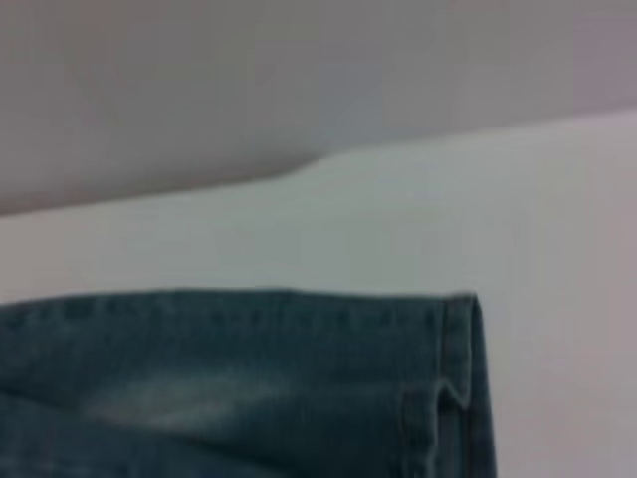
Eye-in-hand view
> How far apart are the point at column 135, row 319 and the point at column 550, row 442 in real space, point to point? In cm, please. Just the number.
29.1
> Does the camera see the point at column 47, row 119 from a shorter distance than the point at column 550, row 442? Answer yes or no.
No
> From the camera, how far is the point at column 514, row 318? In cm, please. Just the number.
35.5
